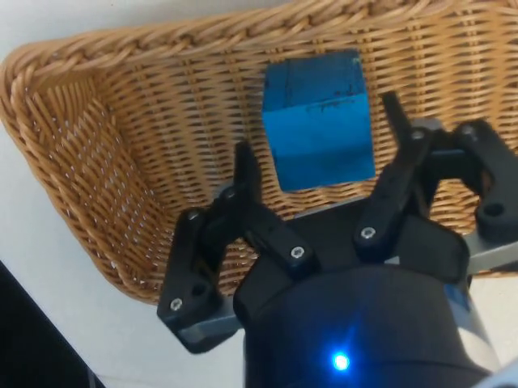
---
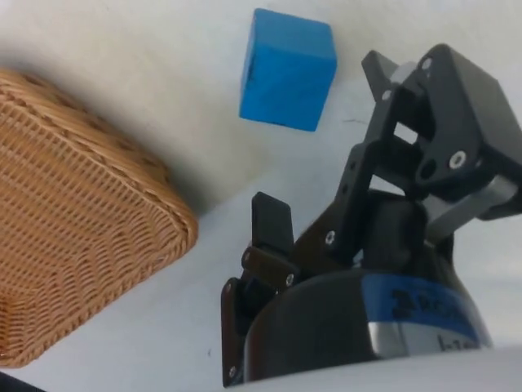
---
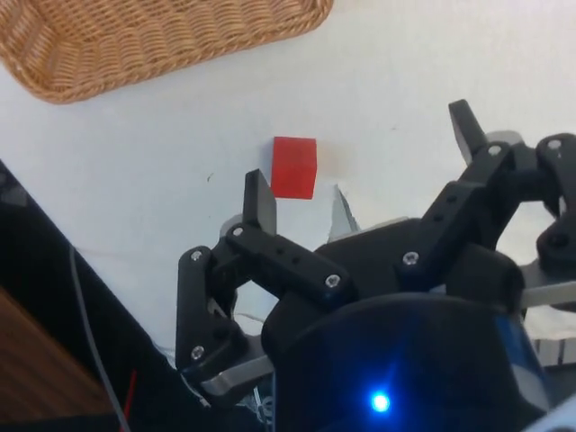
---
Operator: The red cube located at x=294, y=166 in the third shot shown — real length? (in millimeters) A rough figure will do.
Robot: 68
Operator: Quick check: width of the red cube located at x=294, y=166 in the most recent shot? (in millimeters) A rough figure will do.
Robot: 48
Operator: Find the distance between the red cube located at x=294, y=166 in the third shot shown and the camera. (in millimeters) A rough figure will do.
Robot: 587
